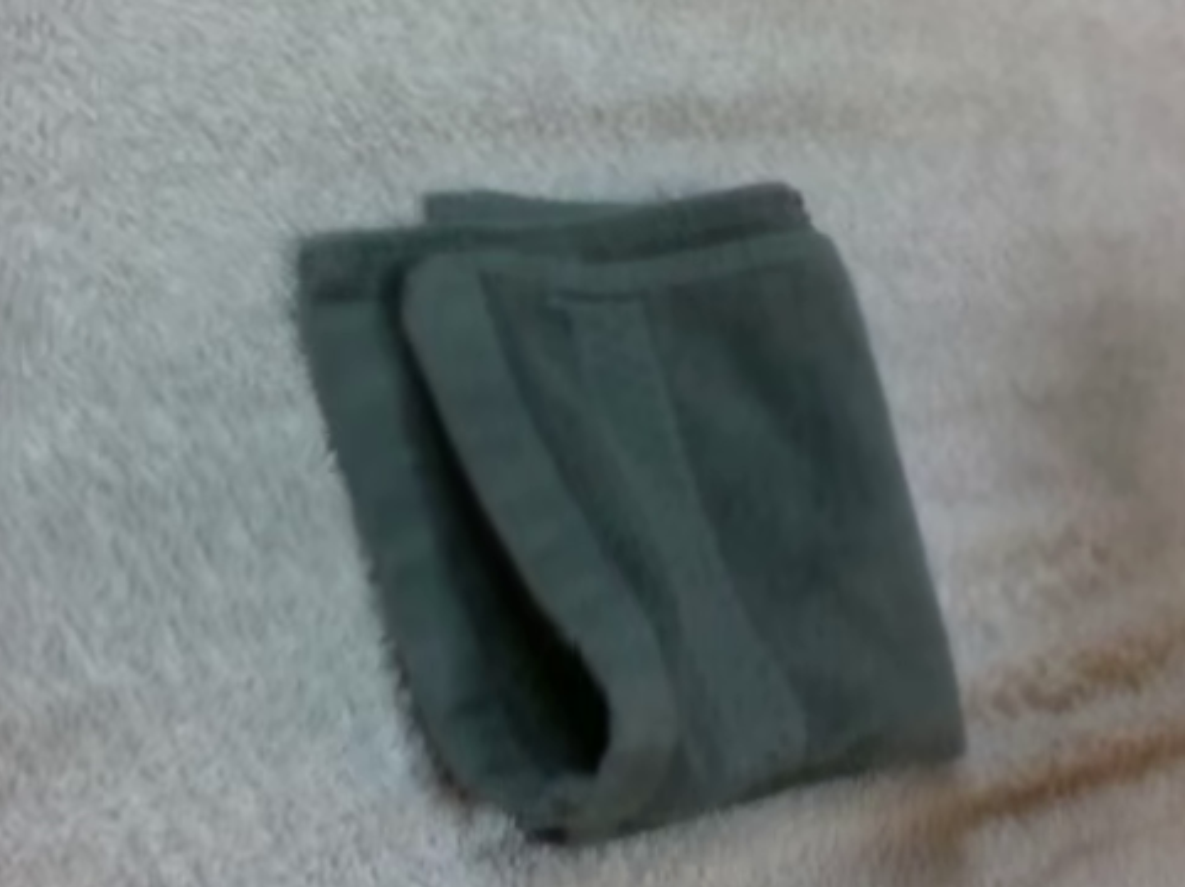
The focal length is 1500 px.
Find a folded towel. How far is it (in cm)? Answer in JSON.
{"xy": [626, 516], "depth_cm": 33.0}
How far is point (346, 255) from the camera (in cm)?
33.1
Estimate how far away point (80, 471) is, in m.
0.290
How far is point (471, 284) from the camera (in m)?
0.331
